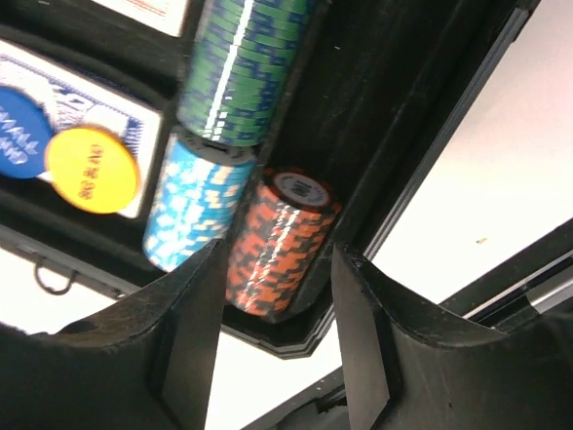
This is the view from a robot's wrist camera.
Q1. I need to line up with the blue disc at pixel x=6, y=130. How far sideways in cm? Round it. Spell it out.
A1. left: fourteen centimetres

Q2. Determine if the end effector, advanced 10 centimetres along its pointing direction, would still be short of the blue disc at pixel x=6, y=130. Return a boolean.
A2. false

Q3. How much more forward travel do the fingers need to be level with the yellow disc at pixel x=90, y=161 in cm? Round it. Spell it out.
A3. seven centimetres

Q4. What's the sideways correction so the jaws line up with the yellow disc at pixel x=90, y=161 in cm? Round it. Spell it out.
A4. left: ten centimetres

